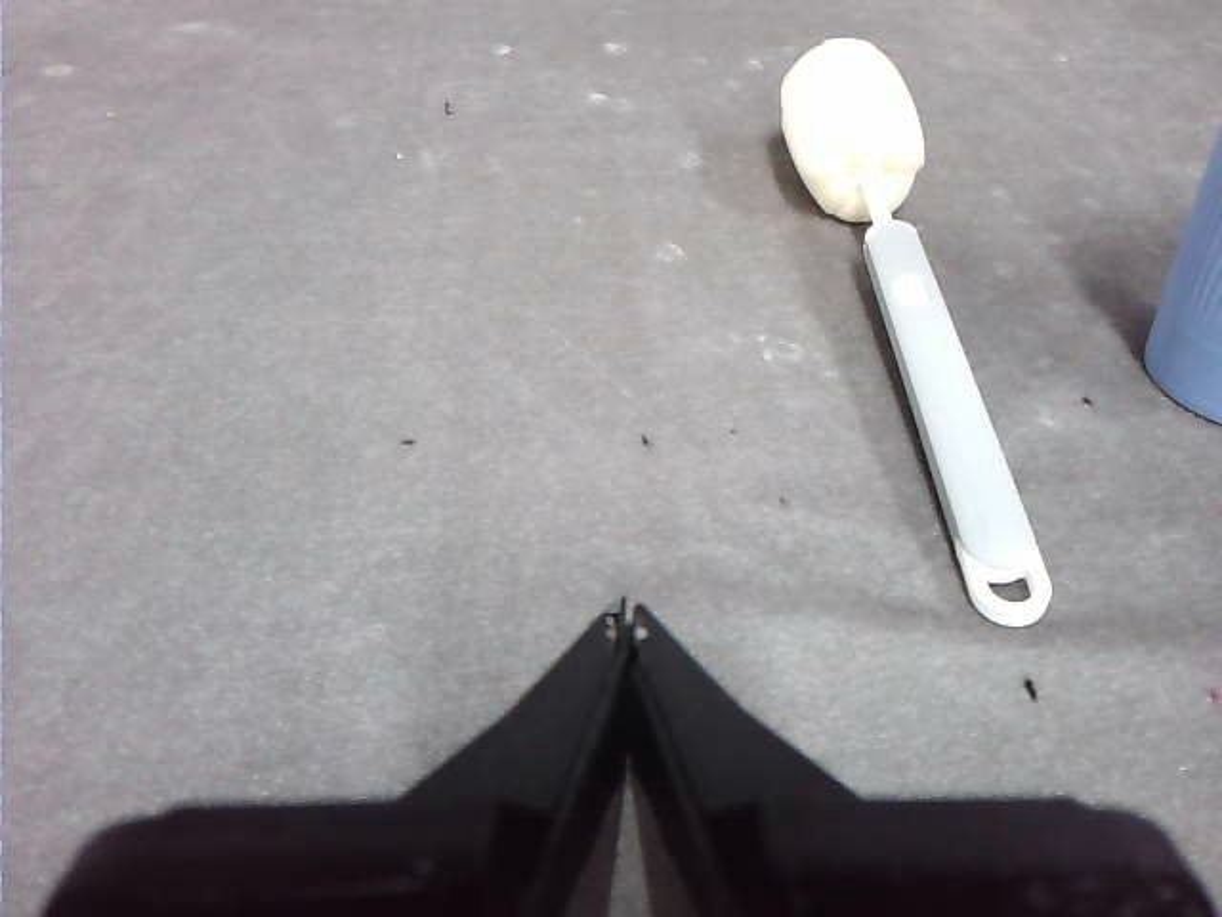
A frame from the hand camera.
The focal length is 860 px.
What gripper opening do I need for the handle, in m?
=> 0.02 meters
How far is the handle from me, looking through this camera, in m?
=> 0.23 meters
